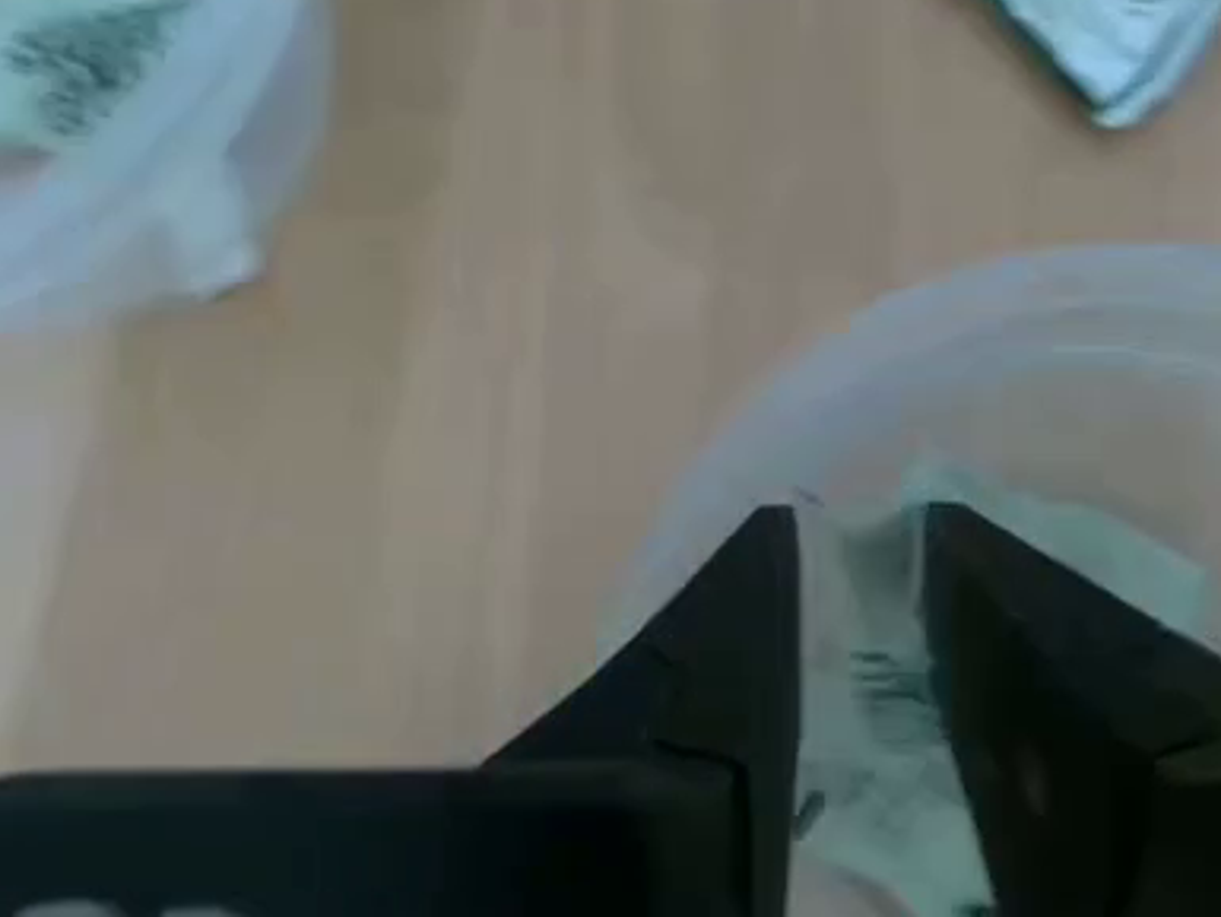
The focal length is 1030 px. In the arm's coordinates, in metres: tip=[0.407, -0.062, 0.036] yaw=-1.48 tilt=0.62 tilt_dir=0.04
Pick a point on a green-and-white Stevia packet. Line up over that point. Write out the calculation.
Green-and-white Stevia packet: pixel (864, 680)
Where the gripper would land: (820, 566)
Error right in the picture ≈ 0.007 m
Error up in the picture ≈ -0.016 m
Picture right, in the arm's axes = (cos(yaw), sin(yaw)) = (cos(-1.48), sin(-1.48)) = (0.091, -0.996)
Picture up, in the arm's axes = (-sin(yaw), cos(yaw)) = (0.996, 0.091)
Move = error right × picture right + error up × picture up = 0.007 × (0.091, -0.996) + (-0.016) × (0.996, 0.091) = (-0.015, -0.008) m
New position = tip + move = (0.407, -0.062) + (-0.015, -0.008) = (0.392, -0.070) m
Length of the move = √((-0.015)² + (-0.008)²) = 0.017 m
Lined up before the move (within 0.02 m)? 0.017 < 0.02, so yes
